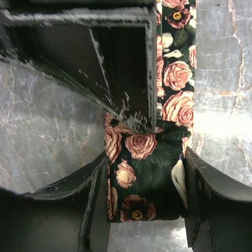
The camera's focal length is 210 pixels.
- How long is a straight line from the fingertips to the short thick roll @ (142, 178)?
- Roughly 1.3 inches.
